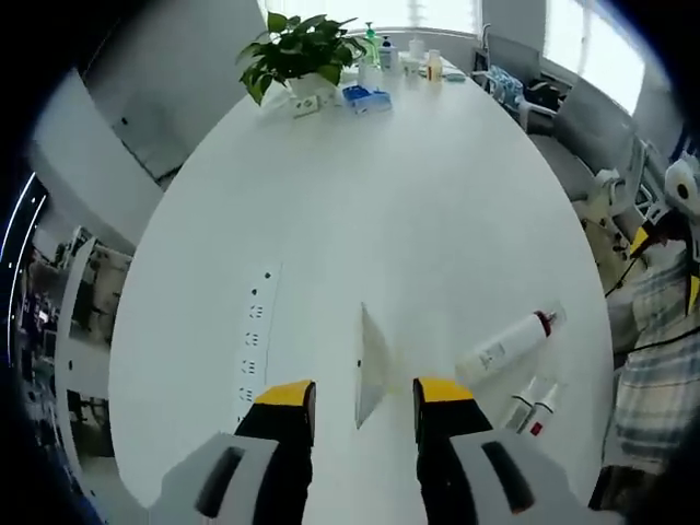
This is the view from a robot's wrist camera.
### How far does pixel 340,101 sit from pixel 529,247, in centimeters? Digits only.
63.1

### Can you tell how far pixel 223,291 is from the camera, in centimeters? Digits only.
34.3

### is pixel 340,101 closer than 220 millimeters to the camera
no

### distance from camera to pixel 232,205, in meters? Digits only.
0.432

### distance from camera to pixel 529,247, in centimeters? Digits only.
29.4

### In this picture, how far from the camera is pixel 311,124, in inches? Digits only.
20.7

